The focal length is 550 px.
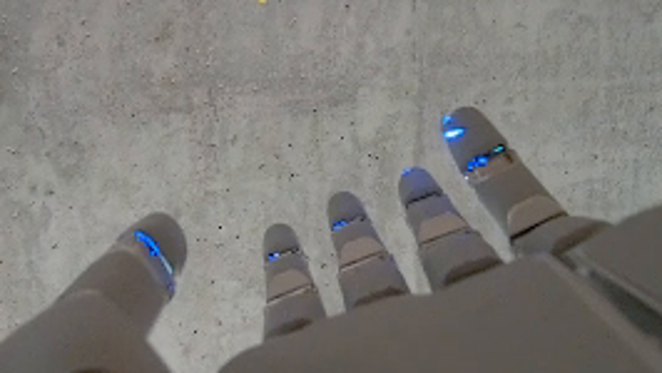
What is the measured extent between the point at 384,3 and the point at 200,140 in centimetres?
37.2

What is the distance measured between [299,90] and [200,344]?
1.403ft

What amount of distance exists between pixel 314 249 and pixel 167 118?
1.065 feet

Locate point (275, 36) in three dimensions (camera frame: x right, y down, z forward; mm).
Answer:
(-95, -226, 881)

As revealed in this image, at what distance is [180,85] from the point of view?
33.33 inches

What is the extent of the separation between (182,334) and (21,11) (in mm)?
535

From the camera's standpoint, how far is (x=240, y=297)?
933 millimetres

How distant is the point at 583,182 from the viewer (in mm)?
1112

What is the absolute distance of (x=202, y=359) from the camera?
36.64 inches

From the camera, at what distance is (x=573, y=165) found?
3.602 ft

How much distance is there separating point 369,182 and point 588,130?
1.432ft

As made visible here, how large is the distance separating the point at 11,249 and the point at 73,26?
334 millimetres

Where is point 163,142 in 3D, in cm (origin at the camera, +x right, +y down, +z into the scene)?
(-27.2, -6.5, 85.3)

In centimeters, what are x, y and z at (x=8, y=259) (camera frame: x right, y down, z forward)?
(-50.5, 10.6, 80.8)

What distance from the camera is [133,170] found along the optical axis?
2.772ft

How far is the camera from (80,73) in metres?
0.796

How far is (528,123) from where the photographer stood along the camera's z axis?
105.3 centimetres

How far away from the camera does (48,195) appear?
81.1 cm
